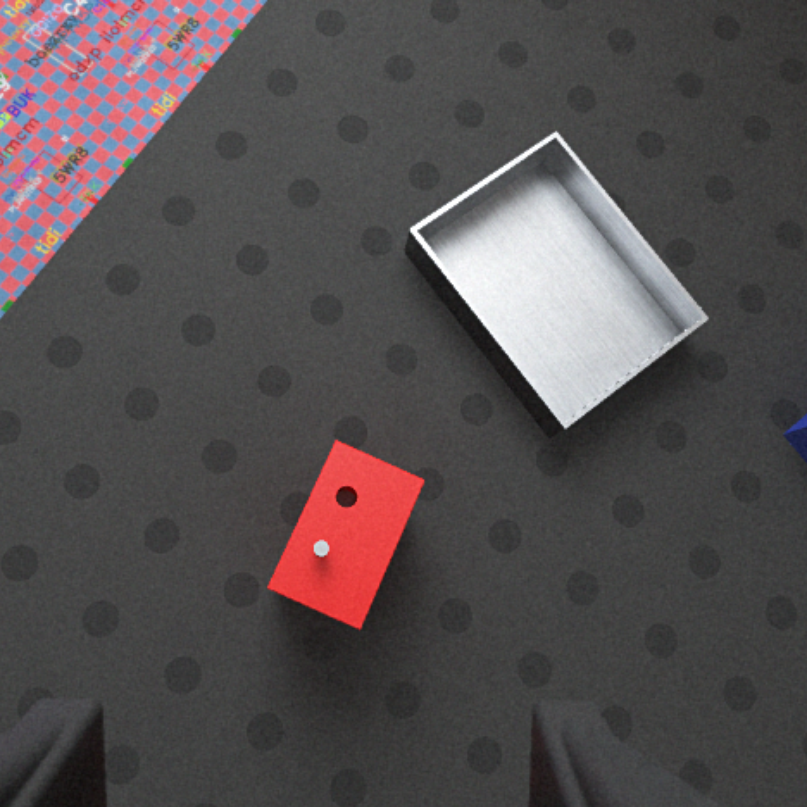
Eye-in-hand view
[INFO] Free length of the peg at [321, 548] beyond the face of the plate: 1.3 cm
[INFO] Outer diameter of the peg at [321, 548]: 0.7 cm
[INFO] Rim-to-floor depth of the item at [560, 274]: 3.0 cm
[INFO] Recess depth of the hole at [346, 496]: 1.9 cm
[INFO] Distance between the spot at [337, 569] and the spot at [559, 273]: 23.7 cm
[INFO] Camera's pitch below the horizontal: 76°
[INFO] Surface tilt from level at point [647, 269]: 90°
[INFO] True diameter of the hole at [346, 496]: 1.0 cm
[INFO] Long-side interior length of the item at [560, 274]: 13.6 cm
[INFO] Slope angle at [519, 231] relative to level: 0°
